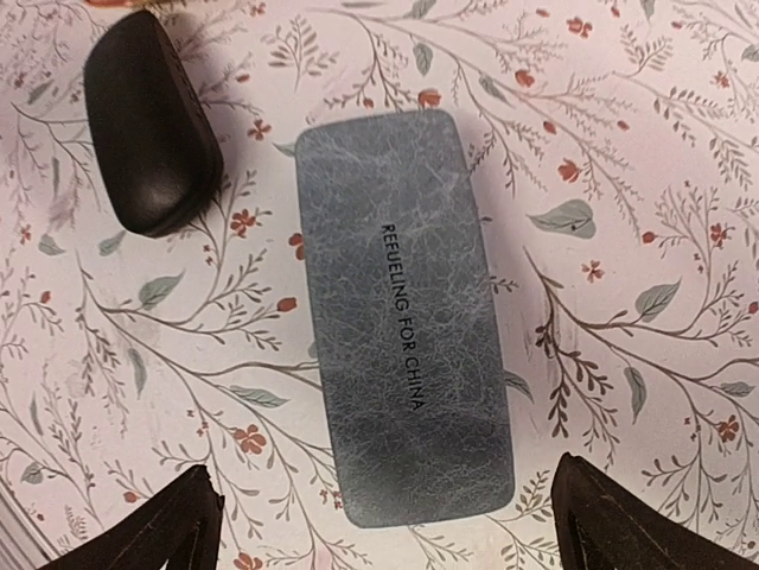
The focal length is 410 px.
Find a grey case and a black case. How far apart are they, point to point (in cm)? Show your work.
Grey case: pixel (399, 290), depth ≈ 14.2 cm
Black case: pixel (157, 147), depth ≈ 16.0 cm
Gap across the image ≈ 12.7 cm
Depth gap = 16.0 − 14.2 = 1.8 cm
Total distance = √(gap across the image² + depth gap²) = √(12.7² + 1.8²) = 12.8 cm
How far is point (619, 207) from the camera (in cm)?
17.2
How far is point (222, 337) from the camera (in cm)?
18.0
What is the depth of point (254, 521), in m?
0.168
